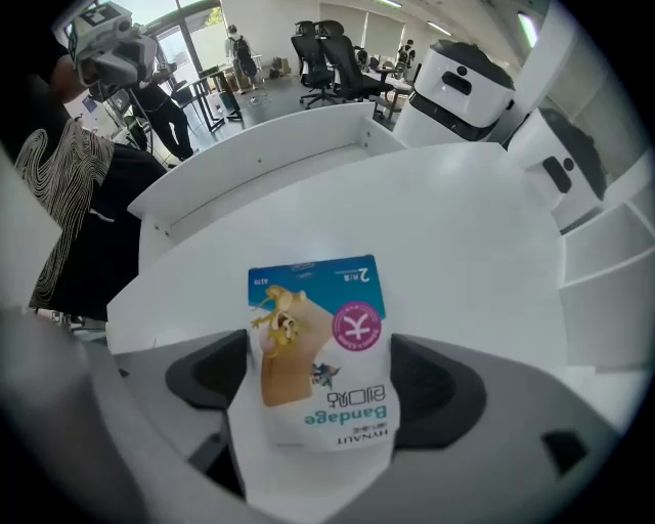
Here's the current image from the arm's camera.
Tell me if the packet at (317, 348) is nearer to the camera than 200 mm. (Y/N)
Y

Tell me if the drawer at (256, 168) is nearer to the camera than 630 mm. (Y/N)
Y

Tell me if the spot at (284, 264) is nearer to the camera than 61 mm. (Y/N)
N

